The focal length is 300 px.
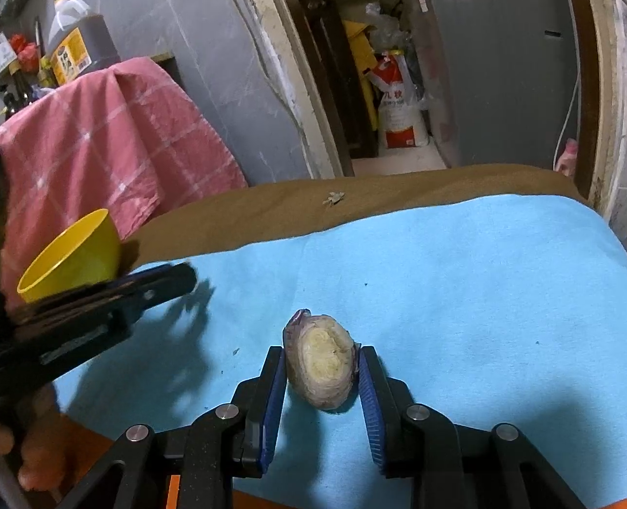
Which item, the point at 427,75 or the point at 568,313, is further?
the point at 427,75

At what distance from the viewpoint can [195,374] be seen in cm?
14.9

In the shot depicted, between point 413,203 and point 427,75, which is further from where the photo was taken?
point 427,75

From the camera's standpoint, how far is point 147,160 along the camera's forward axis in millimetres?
412

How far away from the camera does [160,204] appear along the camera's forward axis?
0.447m

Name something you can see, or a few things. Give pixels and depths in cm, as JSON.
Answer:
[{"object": "white-and-red sack", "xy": [400, 116], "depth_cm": 130.4}]

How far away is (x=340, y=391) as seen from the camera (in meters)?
0.103

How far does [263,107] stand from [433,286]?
1.876 ft

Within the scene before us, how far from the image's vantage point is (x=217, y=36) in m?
0.465

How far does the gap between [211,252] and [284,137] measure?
46.8 centimetres

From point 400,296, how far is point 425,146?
1432mm

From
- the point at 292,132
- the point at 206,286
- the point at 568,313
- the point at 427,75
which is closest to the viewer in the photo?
the point at 568,313

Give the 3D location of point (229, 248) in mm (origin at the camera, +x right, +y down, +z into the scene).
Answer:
(-60, -4, 209)

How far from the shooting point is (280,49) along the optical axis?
0.483m

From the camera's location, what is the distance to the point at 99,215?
0.278 metres

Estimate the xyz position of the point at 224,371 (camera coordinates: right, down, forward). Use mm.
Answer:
(-47, 61, 145)

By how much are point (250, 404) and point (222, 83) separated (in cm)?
63.8

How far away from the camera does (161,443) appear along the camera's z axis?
0.062 metres
